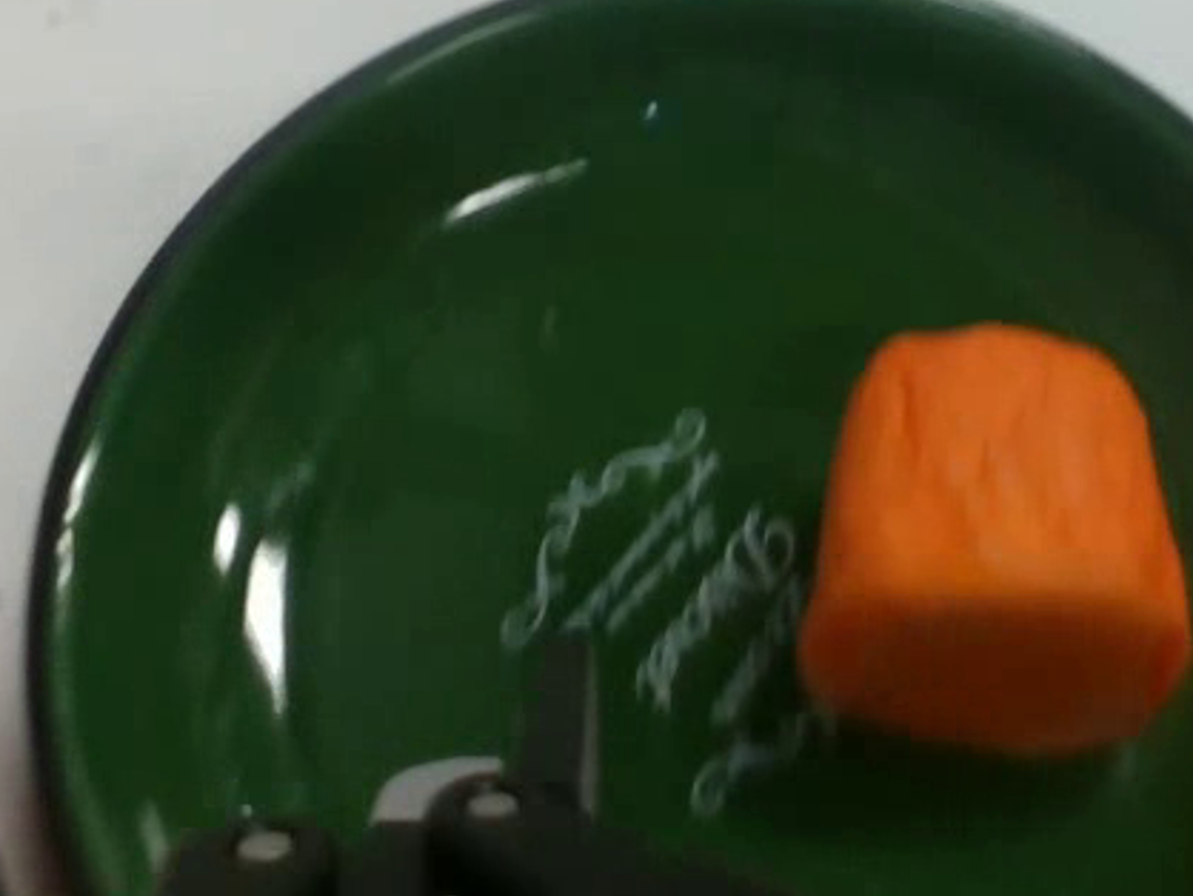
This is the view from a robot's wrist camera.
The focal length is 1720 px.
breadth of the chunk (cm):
5.2
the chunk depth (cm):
24.0
